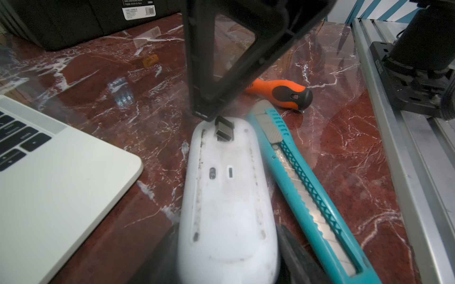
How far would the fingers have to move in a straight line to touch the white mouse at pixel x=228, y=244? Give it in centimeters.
2.1 centimeters
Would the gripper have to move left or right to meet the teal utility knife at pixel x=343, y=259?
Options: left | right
right
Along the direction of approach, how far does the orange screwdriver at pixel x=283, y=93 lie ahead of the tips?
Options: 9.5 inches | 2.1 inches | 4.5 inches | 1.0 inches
4.5 inches
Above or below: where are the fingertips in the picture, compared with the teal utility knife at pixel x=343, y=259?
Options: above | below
above
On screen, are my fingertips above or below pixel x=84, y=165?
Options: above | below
below
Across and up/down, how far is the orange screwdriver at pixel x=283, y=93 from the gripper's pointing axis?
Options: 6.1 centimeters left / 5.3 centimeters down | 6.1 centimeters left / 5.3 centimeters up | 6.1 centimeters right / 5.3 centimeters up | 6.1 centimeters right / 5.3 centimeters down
6.1 centimeters right / 5.3 centimeters up
